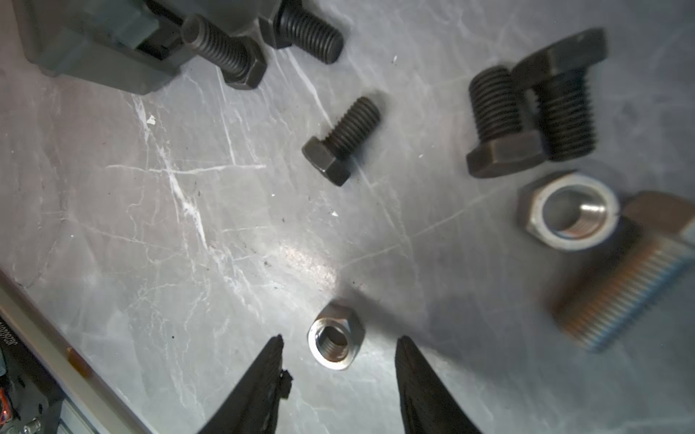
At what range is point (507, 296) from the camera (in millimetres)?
98

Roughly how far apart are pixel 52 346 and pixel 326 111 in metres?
0.349

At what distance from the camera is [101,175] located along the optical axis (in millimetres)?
178

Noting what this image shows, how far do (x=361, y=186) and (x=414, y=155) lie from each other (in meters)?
0.027

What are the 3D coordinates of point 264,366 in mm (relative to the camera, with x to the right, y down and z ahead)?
(-24, 46, 76)

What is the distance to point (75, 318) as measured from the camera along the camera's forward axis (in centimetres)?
20.5

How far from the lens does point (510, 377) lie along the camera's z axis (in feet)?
0.328

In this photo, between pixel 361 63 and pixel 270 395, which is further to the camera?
pixel 361 63

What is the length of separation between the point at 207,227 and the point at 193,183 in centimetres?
2.7

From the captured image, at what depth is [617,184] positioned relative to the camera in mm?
84

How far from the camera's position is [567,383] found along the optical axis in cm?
9.4

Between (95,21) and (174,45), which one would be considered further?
(174,45)

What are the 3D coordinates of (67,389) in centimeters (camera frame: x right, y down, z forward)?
(-25.0, 15.5, 22.3)

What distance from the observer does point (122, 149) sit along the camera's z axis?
168 mm

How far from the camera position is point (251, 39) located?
0.121 m

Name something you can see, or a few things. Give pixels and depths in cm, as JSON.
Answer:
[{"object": "tabletop", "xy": [151, 226], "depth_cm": 16.5}, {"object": "silver nut", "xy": [336, 343], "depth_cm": 11.9}]

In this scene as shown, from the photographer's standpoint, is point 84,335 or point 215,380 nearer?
point 215,380

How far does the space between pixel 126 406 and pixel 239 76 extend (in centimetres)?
28.8
